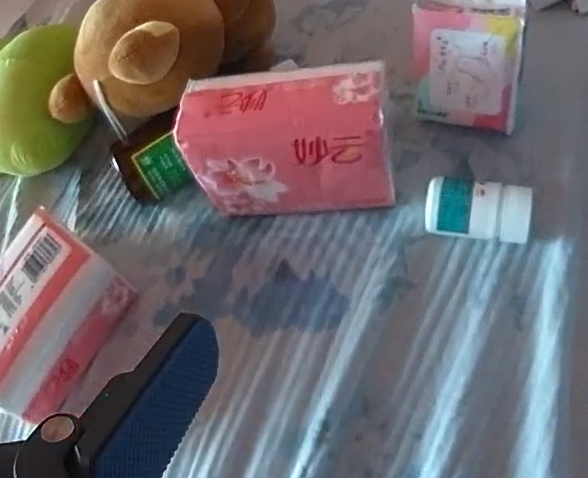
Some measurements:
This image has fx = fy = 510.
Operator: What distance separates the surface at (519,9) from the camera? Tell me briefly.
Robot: The surface at (519,9) appears at a camera distance of 259 mm.
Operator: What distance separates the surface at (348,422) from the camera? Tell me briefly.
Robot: The surface at (348,422) appears at a camera distance of 248 mm.
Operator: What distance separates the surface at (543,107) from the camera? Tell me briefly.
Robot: The surface at (543,107) appears at a camera distance of 316 mm.
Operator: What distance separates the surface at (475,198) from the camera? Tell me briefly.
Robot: The surface at (475,198) appears at a camera distance of 271 mm.
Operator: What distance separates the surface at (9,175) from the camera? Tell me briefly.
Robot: The surface at (9,175) appears at a camera distance of 407 mm.
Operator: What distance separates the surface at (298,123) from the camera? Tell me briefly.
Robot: The surface at (298,123) appears at a camera distance of 261 mm.
